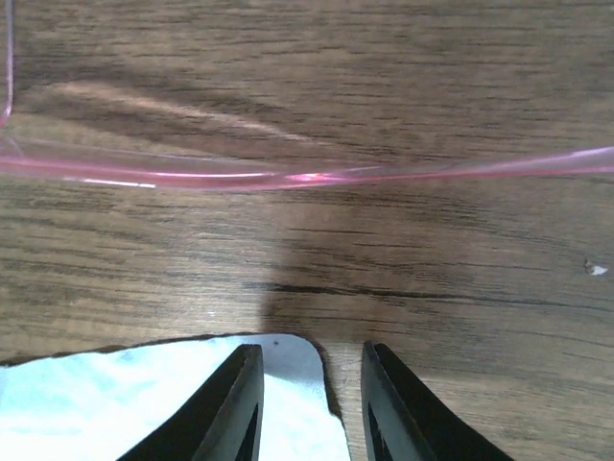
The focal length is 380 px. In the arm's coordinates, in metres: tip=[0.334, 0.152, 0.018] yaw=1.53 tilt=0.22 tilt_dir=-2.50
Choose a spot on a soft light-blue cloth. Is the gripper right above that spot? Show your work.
Soft light-blue cloth: pixel (83, 407)
Going straight down, the gripper lands at: (314, 354)
Error right in the picture ≈ -0.074 m
Error up in the picture ≈ -0.028 m
Picture right, in the arm's axes = (cos(yaw), sin(yaw)) = (cos(1.53), sin(1.53)) = (0.041, 0.999)
Picture up, in the arm's axes = (-sin(yaw), cos(yaw)) = (-0.999, 0.041)
Move = error right × picture right + error up × picture up = -0.074 × (0.041, 0.999) + (-0.028) × (-0.999, 0.041) = (0.025, -0.075) m
Target = tip + move = (0.334, 0.152) + (0.025, -0.075) = (0.359, 0.077) m
Length of the move = √(0.025² + (-0.075)²) = 0.079 m
Lined up (within 0.02 m)? 0.079 ≥ 0.02, so no
